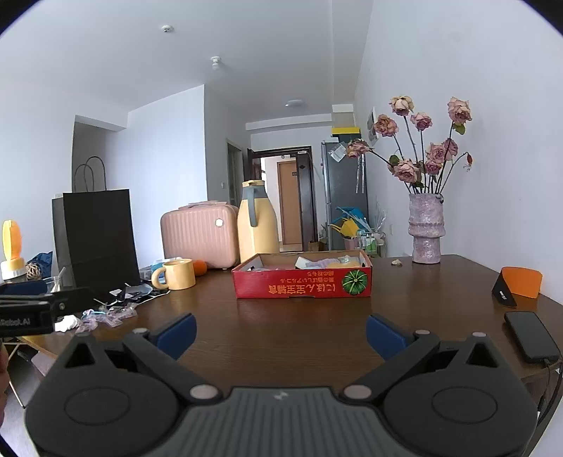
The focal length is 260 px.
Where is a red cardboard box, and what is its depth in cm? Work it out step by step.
Pixel: (327, 283)
Opposite edges: (233, 278), (371, 272)
Size in the image = √((371 − 233)² + (278 − 272)²) = 138 px
True size ≈ 32.4 cm
Depth = focal length × true size ÷ size in the image = 260 × 32.4 ÷ 138 = 61.0 cm
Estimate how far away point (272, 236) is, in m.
0.886
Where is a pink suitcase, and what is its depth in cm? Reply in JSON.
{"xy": [200, 230], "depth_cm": 93.4}
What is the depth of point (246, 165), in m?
4.645
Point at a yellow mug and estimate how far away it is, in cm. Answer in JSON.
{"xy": [178, 272], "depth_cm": 73.6}
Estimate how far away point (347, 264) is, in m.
0.661
